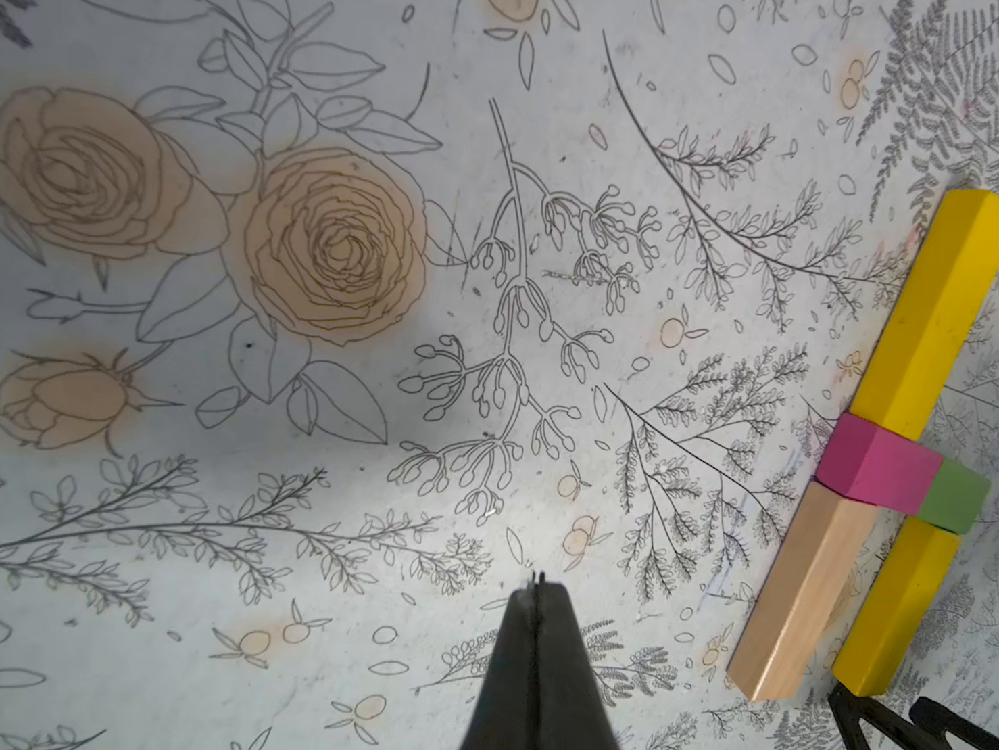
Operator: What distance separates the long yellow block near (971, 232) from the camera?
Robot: 0.171 m
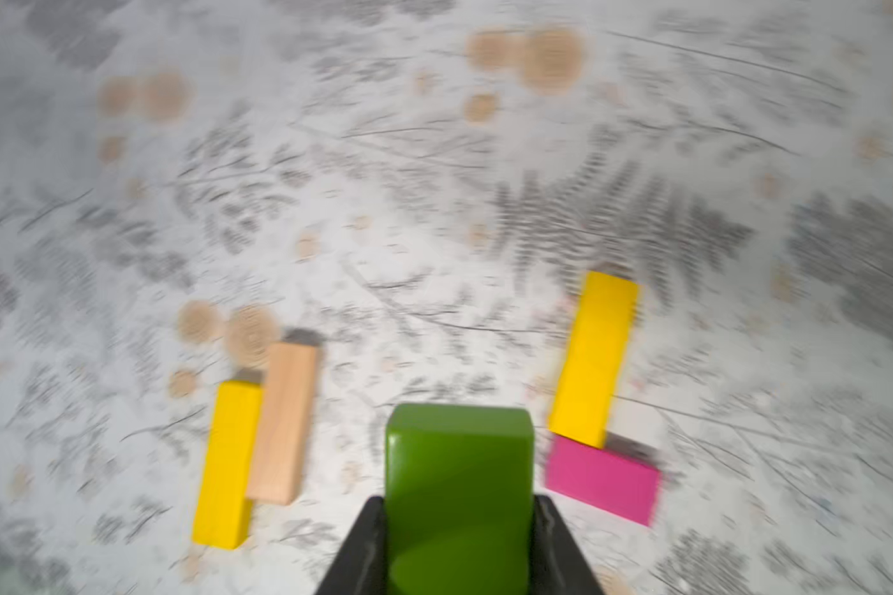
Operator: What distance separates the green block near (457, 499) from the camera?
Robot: 0.084 m
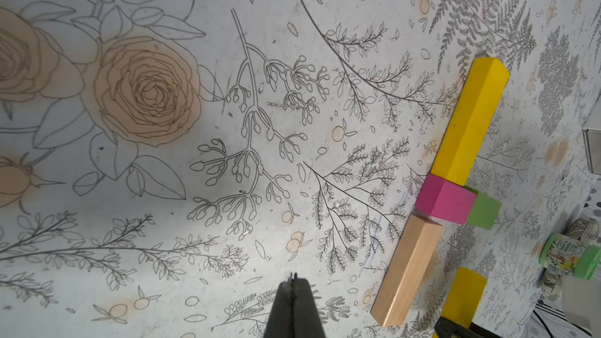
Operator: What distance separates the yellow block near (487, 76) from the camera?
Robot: 0.178 m
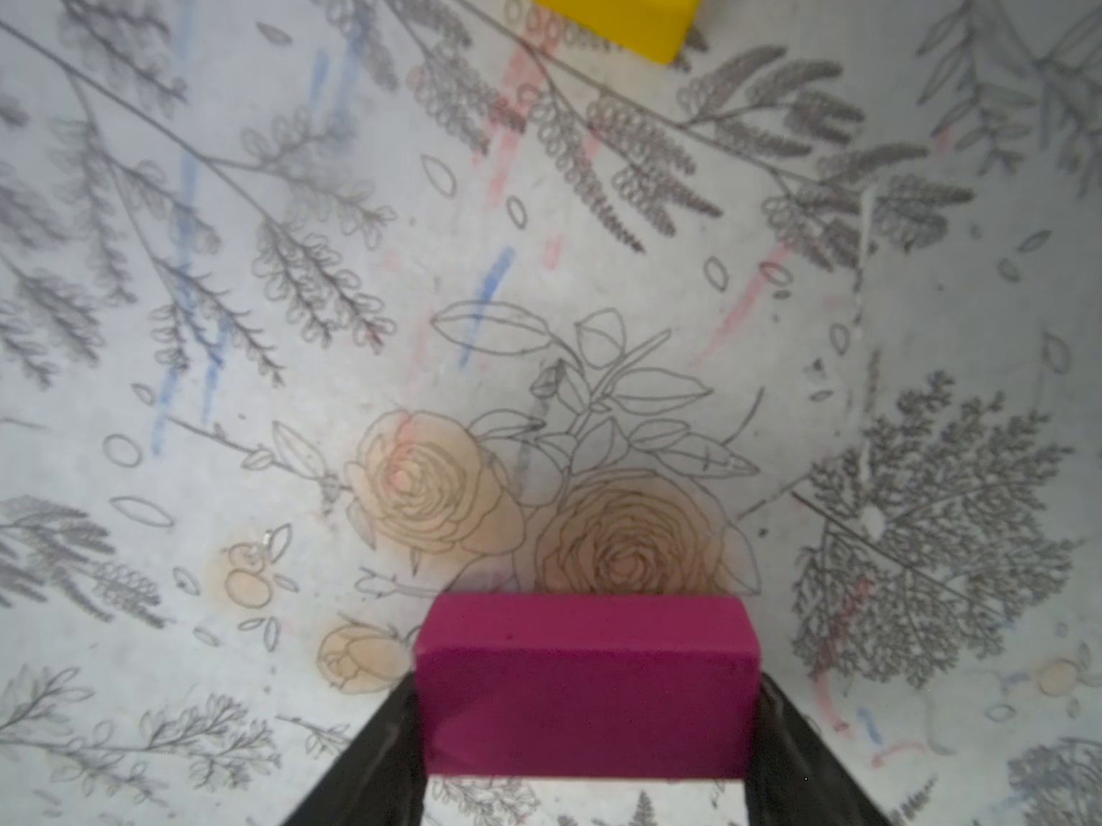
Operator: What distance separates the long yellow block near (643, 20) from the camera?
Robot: 0.064 m
